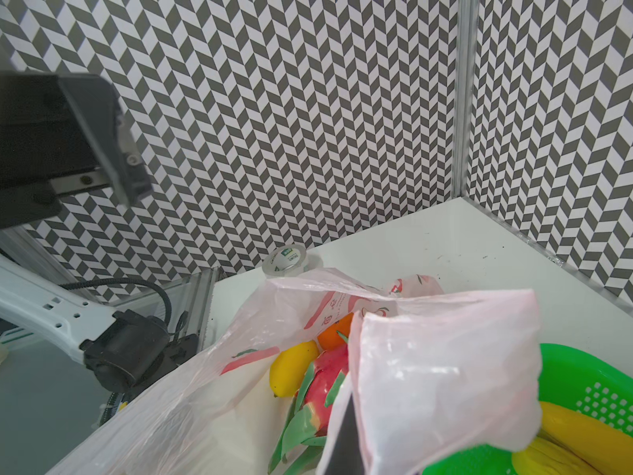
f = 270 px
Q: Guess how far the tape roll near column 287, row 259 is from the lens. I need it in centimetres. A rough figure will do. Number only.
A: 65
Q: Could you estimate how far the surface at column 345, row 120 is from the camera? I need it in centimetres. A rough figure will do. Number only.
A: 63
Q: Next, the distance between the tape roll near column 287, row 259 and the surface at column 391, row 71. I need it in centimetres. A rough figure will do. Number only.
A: 47
